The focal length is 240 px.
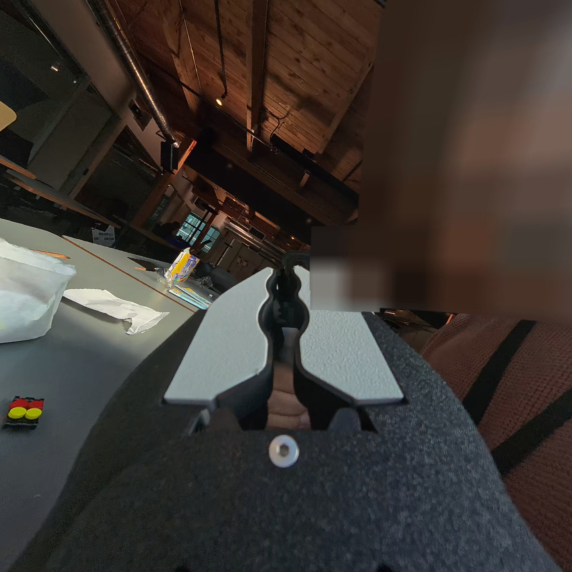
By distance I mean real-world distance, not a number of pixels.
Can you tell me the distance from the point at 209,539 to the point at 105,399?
25.0 centimetres

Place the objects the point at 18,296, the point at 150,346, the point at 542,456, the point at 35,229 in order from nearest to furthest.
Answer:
the point at 542,456
the point at 18,296
the point at 150,346
the point at 35,229

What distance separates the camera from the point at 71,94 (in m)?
3.81

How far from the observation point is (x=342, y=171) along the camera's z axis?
422.1cm

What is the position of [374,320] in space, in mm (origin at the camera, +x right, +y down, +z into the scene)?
(33, 13, 89)

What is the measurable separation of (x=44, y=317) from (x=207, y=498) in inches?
11.65

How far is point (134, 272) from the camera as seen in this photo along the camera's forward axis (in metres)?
0.80

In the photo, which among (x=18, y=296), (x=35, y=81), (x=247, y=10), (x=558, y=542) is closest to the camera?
(x=558, y=542)

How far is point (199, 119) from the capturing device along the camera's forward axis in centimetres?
478.4

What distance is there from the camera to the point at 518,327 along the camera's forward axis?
21.6cm

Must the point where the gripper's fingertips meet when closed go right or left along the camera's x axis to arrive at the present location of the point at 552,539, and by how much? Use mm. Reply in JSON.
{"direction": "right", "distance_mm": 130}

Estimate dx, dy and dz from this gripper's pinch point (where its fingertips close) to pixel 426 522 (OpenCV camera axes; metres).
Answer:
(0.024, 0.049, -0.103)

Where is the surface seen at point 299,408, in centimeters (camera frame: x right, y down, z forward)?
(1.2, 10.9, 21.3)

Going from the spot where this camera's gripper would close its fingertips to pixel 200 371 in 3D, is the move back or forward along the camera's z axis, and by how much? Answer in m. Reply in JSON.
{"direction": "back", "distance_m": 0.073}

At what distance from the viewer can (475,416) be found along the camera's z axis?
0.19 m

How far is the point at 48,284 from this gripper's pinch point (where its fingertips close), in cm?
23.8

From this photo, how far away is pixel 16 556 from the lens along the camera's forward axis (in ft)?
0.36

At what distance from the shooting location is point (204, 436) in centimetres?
5.2

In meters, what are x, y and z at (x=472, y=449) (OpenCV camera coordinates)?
(0.042, 0.036, 0.054)

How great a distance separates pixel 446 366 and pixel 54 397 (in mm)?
360

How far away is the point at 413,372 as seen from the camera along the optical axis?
0.229 ft

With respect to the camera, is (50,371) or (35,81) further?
(35,81)

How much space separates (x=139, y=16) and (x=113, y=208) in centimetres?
288.2

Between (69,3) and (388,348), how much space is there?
5620mm

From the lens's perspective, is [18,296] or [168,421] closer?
[168,421]

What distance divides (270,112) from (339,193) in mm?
1714

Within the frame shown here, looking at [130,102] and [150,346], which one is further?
[130,102]
